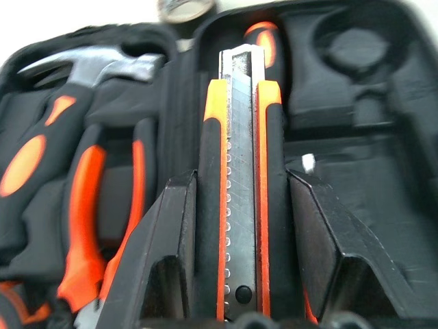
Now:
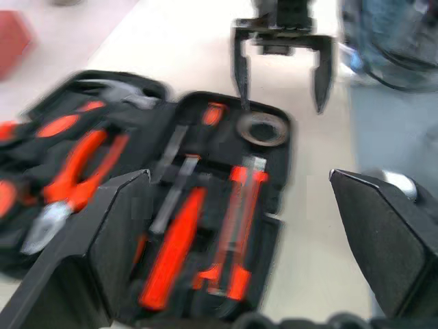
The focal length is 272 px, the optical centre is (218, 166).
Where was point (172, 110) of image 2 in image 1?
[190, 65]
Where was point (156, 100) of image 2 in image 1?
[159, 57]
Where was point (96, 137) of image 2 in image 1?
[93, 158]
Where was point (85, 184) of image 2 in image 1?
[117, 258]
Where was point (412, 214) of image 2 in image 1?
on the gripper
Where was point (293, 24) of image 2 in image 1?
out of view
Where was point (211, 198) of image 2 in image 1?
[341, 200]
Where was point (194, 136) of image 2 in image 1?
hidden
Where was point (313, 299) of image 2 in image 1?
out of view
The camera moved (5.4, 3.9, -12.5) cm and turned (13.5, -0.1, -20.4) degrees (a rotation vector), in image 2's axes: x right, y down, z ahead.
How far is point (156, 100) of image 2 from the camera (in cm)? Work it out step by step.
Match in image 1: (159, 57)
Lens distortion: small
Corrected for the turn = (159, 57) rotated by (-13.5, 0.1, 20.4) degrees = (192, 113)
Parallax in x = 192 − 156 = 36 px
Pixels from centre = 192 − 218 = -26 px
Depth = (focal length × move right − pixels from centre × move ahead) ÷ parallax = (272 × 5.4 − (-26) × (-12.5)) ÷ 36 = (1468.8 − 325) ÷ 36 = 1143.8 ÷ 36 = 31.8 cm
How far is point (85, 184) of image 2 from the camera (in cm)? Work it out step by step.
Match in image 1: (117, 258)
Lens distortion: small
Corrected for the turn = (117, 258) rotated by (-13.5, 0.1, 20.4) degrees = (67, 288)
Parallax in y = 288 − 184 = 104 px
Pixels from centre = 288 − 166 = 122 px
Depth = (focal length × move down − pixels from centre × move ahead) ÷ parallax = (272 × 3.9 − 122 × (-12.5)) ÷ 104 = (1060.8 − (-1525)) ÷ 104 = 2585.8 ÷ 104 = 24.9 cm
